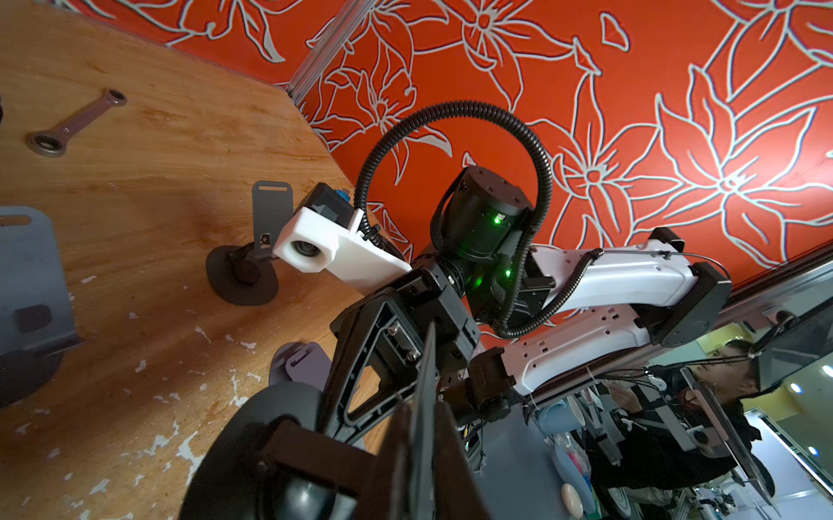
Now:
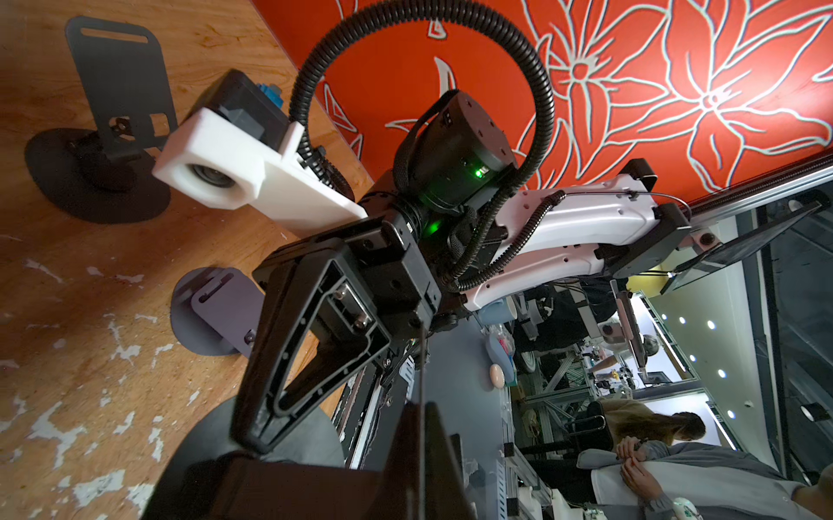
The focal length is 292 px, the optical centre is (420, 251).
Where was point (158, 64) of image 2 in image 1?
[289, 202]
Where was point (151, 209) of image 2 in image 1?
[266, 297]
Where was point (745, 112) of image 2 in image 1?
[770, 190]
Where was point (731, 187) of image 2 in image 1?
[790, 261]
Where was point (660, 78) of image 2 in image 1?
[670, 173]
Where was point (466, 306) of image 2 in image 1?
[516, 388]
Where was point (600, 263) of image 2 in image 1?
[644, 332]
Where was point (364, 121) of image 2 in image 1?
[411, 229]
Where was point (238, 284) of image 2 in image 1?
[317, 355]
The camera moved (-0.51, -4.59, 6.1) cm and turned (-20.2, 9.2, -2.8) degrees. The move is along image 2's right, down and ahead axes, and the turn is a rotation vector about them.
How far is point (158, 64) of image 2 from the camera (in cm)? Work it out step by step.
Match in image 1: (289, 202)
Lens distortion: small, but non-square pixels can throw off triangulation
Estimated depth ≈ 22.1 cm
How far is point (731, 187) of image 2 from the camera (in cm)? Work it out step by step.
Match in image 1: (790, 261)
Lens distortion: small
Corrected for the turn = (790, 261) rotated by (20.2, -9.2, 2.8) degrees = (700, 177)
Disparity in x = 700 - 731 = -31 px
Pixels from centre = 700 - 420 = 280 px
Depth = (focal length × move right - pixels from centre × move ahead) / disparity = (292 × (-0.51) - 280 × 6.1) / (-31) = (-148.92 - 1708) / (-31) = -1856.92 / (-31) = 59.9 cm
